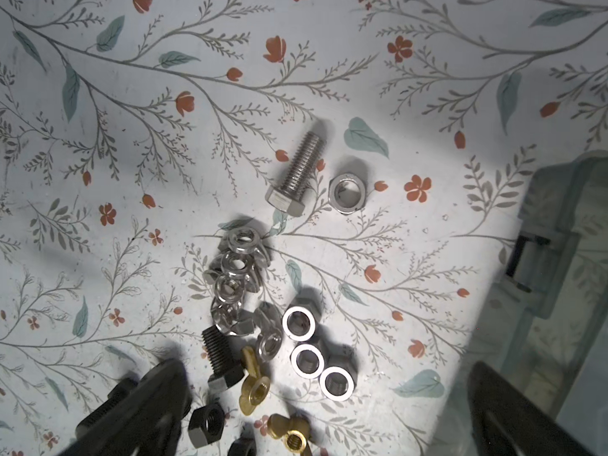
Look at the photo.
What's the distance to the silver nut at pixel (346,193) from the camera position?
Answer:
19cm.
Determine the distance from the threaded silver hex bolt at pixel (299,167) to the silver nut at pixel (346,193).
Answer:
4cm.
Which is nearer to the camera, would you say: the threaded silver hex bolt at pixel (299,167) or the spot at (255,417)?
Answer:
The threaded silver hex bolt at pixel (299,167).
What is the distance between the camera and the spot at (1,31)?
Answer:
24cm.
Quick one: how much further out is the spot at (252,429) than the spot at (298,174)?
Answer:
5cm.
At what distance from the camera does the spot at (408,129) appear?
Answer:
17cm.
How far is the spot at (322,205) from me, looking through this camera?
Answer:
19cm.
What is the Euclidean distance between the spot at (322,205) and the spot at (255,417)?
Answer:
16cm.
